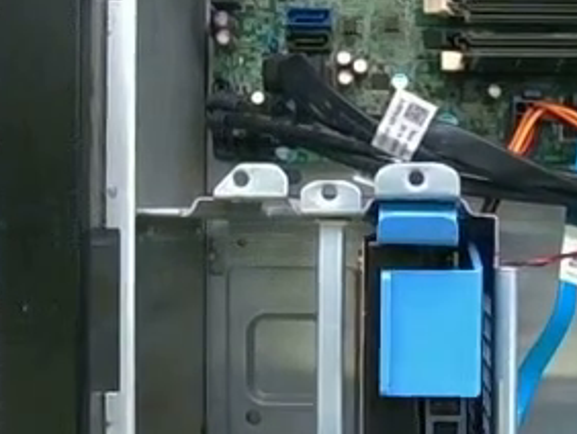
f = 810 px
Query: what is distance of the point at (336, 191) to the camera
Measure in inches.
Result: 6.7
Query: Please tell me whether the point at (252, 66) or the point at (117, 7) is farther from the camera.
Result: point at (252, 66)
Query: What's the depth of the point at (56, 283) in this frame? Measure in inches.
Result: 6.3
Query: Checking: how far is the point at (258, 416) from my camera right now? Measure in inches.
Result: 13.0
